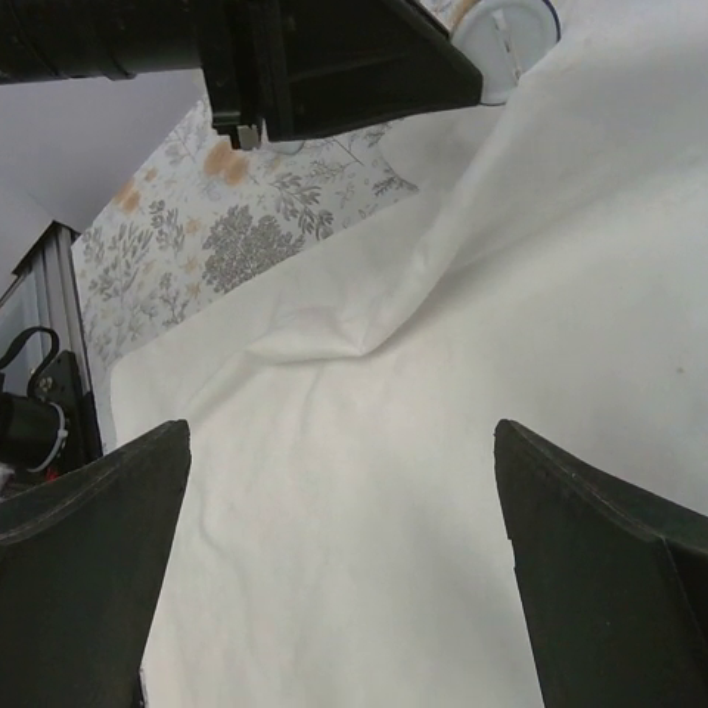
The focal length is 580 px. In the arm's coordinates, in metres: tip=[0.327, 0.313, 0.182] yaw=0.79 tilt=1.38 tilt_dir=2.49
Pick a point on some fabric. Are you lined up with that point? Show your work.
Fabric: pixel (596, 280)
Going straight down, the gripper lands at: (540, 533)
Offset right in the image ≈ 0.048 m
Offset up in the image ≈ 0.119 m
Image right, in the arm's axes = (cos(yaw), sin(yaw)) = (cos(0.79), sin(0.79)) = (0.704, 0.710)
Image up, in the arm's axes = (-sin(yaw), cos(yaw)) = (-0.710, 0.704)
Move = offset right × image right + offset up × image up = 0.048 × (0.704, 0.710) + 0.119 × (-0.710, 0.704) = (-0.051, 0.118) m
Goal = tip + move = (0.327, 0.313) + (-0.051, 0.118) = (0.276, 0.431) m
Distance to move = √((-0.051)² + 0.118²) = 0.129 m
Lined up (within 0.02 m)? 0.129 ≥ 0.02, so no
